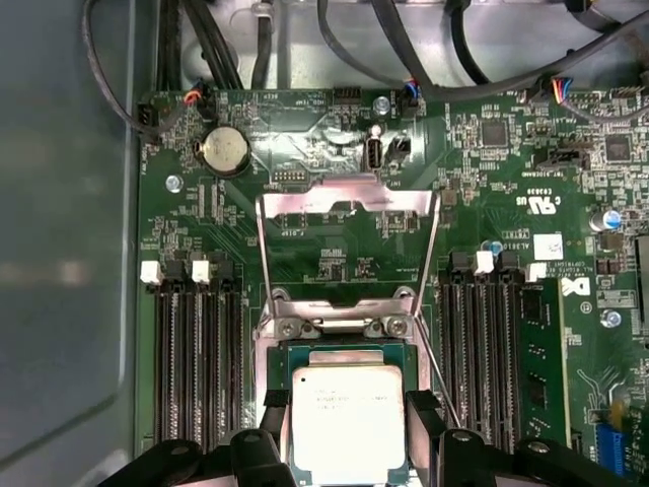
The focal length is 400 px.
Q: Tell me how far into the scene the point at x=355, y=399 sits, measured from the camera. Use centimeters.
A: 14.6 cm
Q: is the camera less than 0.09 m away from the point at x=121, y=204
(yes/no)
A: no
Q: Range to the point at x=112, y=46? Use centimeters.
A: 16.3 cm
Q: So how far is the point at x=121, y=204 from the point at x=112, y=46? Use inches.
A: 2.5 in
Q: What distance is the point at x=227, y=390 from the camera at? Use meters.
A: 0.172 m
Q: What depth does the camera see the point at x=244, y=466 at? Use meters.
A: 0.091 m
